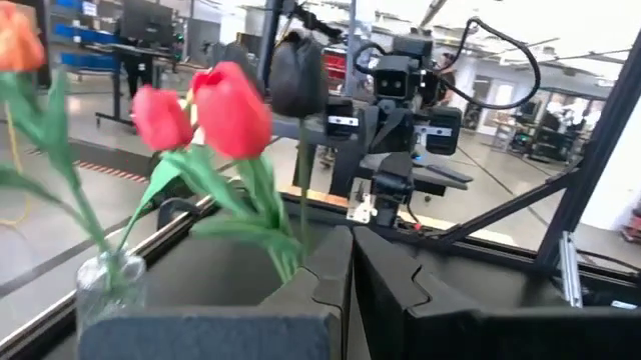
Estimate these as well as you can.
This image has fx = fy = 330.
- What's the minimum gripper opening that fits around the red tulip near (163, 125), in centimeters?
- 3.1 cm or so.
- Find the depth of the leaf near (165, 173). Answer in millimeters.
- 268 mm or so.
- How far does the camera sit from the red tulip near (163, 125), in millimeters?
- The depth is 215 mm.
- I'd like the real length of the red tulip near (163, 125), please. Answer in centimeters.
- That's around 4.3 cm.
